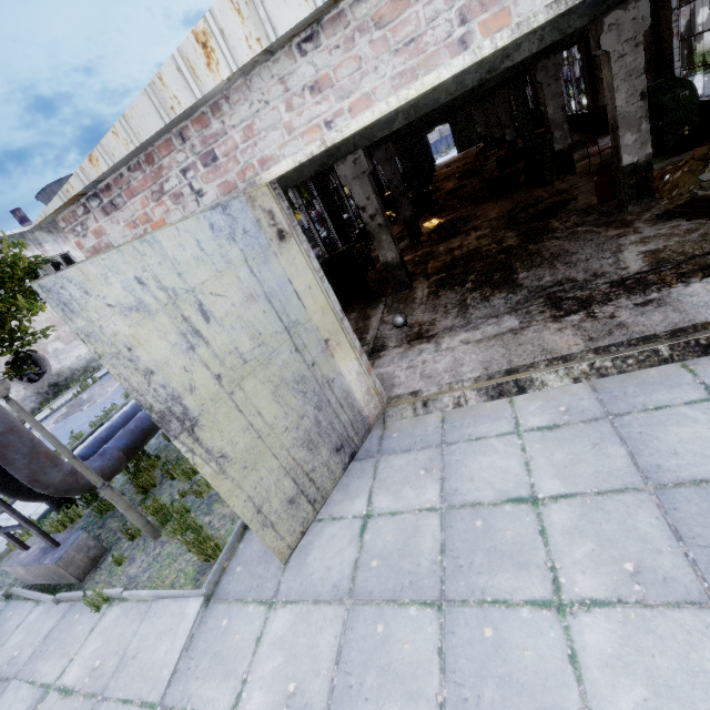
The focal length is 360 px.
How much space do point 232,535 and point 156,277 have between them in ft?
12.3

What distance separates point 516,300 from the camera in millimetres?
7266

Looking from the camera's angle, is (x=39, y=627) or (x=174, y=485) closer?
(x=39, y=627)

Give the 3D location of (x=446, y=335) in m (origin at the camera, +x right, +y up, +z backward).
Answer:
(1.88, 0.40, -7.31)

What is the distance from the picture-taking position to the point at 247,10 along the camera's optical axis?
3482 mm

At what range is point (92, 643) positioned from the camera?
475cm

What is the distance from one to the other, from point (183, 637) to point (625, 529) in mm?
4852

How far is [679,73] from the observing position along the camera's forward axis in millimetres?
10773

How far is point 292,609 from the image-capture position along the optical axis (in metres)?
3.92

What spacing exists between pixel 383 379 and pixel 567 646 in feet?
15.4

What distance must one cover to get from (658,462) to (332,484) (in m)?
3.72

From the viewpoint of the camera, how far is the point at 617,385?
14.8 ft

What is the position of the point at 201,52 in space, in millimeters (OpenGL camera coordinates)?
(-1621, 3190, -3746)

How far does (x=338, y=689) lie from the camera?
3111mm

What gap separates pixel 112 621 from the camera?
4.93 meters

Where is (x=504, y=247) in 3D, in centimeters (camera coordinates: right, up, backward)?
(423, 303, -1005)

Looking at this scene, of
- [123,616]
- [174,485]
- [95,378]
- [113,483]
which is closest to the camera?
[123,616]

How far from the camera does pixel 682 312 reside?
4934mm

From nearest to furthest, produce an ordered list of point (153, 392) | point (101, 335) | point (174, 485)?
point (101, 335), point (153, 392), point (174, 485)

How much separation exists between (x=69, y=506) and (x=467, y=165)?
110 ft

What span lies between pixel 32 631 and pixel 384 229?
419 inches

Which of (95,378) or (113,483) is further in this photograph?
(95,378)
